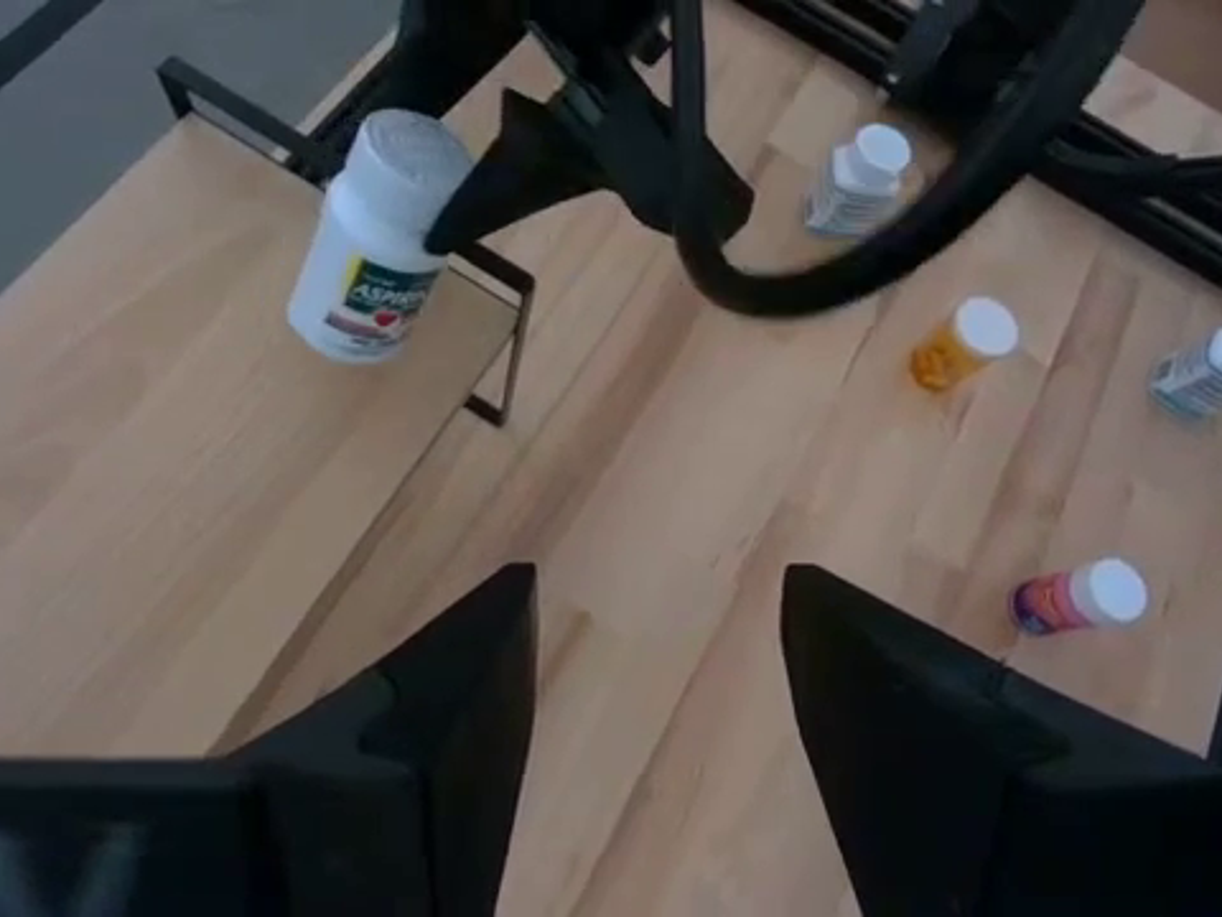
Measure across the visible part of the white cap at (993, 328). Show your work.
Real span ≈ 4.5 cm
Edge pixels: (953, 328), (1017, 328)
Apparent span = 1017 - 953 = 64 px
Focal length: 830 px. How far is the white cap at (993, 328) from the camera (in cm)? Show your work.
Depth = focal length * real span / apparent span = 830 * 4.5 / 64 = 58.4 cm
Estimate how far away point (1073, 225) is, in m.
0.68
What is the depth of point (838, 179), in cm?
58.1
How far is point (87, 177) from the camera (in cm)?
144.9
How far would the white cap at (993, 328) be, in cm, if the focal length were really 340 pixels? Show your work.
Depth = focal length * real span / apparent span = 340 * 4.5 / 64 = 23.9 cm
